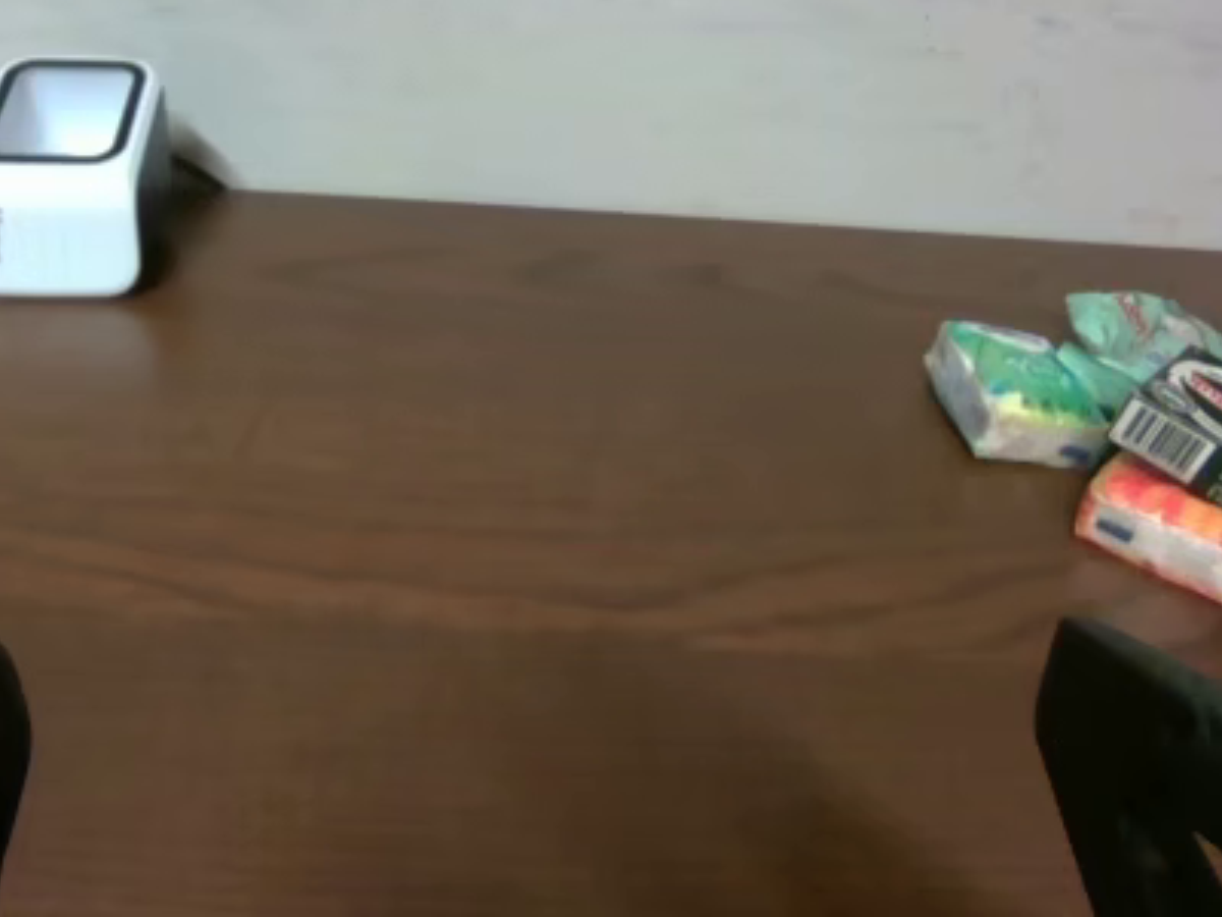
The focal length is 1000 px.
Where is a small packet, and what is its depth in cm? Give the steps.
Pixel: (1147, 521)
Endpoints: (1151, 568), (1187, 497)
Span in the image = √((1187 − 1151)² + (568 − 497)²) = 80 px
Physical span ≈ 2.9 cm
Distance = focal length × physical span / span in the image = 1000 × 2.9 / 80 = 36.2 cm
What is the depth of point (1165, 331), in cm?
44.5
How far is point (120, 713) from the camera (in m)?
0.289
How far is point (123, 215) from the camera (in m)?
0.468
